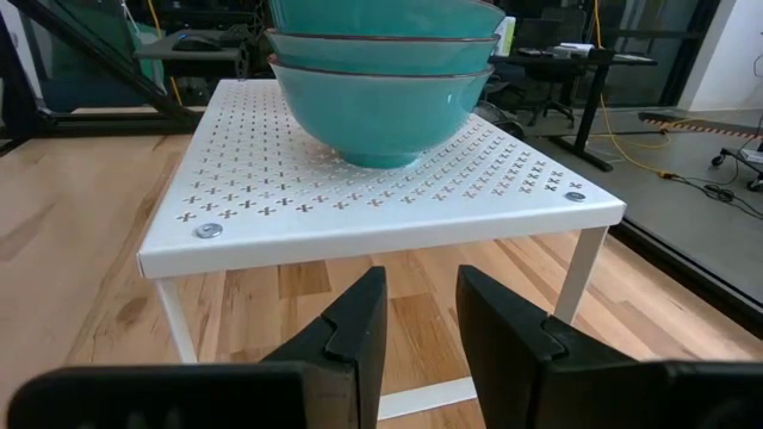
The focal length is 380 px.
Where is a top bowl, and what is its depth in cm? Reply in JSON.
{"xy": [396, 18], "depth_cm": 15.2}
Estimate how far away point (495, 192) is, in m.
0.197
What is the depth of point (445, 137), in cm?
20.1
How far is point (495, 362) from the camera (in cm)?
7.5
